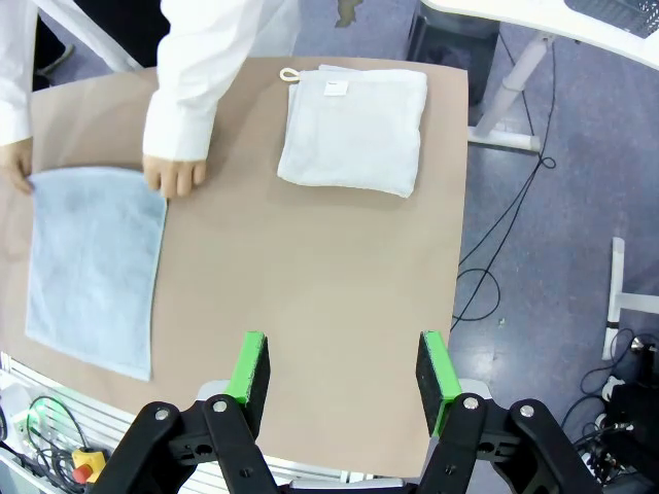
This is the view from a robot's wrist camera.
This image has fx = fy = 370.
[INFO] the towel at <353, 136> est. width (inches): 7.0
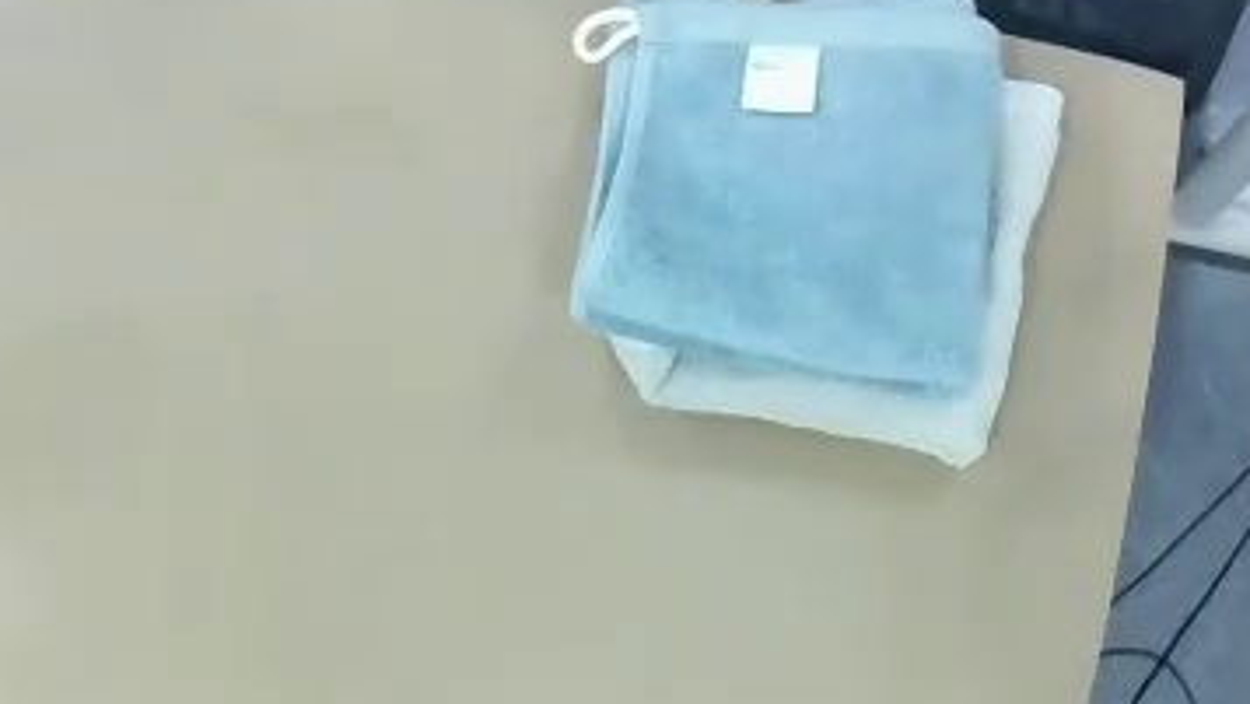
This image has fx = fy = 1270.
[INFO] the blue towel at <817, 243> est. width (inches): 7.0
